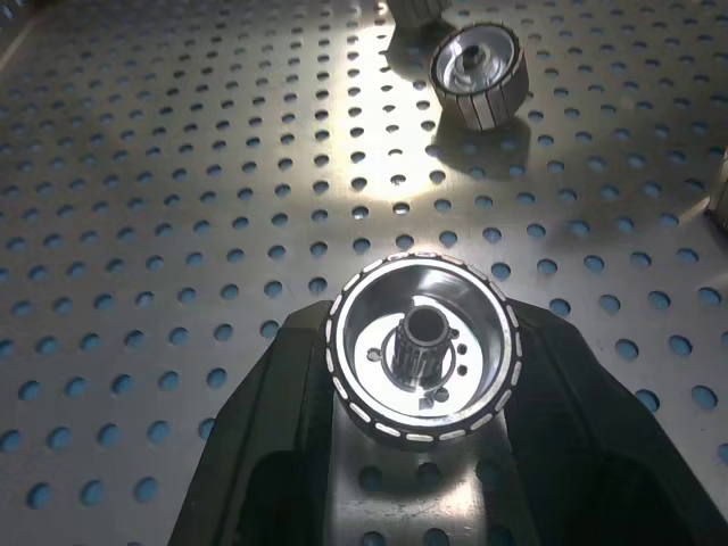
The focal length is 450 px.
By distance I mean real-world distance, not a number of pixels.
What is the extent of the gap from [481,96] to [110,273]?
0.482ft

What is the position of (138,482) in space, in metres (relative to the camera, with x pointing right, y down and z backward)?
(-0.059, 0.054, -0.117)

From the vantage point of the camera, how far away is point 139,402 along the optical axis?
0.423 ft

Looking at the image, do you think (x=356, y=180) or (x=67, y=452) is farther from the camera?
(x=356, y=180)

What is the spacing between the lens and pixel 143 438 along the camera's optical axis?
0.123 metres

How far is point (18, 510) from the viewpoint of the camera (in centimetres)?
11.7

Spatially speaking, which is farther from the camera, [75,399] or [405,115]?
[405,115]

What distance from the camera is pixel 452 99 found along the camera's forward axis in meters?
0.165

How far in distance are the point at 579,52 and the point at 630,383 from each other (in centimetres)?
16.0

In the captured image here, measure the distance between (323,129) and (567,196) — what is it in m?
0.101

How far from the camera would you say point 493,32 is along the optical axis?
16.5cm

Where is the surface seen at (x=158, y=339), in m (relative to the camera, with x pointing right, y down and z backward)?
(-0.064, 0.019, -0.140)

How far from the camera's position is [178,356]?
0.445 feet

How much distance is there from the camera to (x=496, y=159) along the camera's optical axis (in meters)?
0.169

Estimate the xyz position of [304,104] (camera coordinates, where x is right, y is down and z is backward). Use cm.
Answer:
(-2.7, -7.9, -20.0)

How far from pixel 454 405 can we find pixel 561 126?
137 mm

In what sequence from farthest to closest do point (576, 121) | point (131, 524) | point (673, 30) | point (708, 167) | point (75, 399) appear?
point (673, 30), point (576, 121), point (708, 167), point (75, 399), point (131, 524)

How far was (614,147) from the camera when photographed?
0.549ft

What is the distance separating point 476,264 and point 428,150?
58 mm

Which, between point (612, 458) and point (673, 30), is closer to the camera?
point (612, 458)

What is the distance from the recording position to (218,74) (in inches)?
8.71

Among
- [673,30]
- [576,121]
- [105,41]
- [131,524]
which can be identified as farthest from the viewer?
[105,41]

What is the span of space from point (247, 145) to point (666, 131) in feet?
0.551
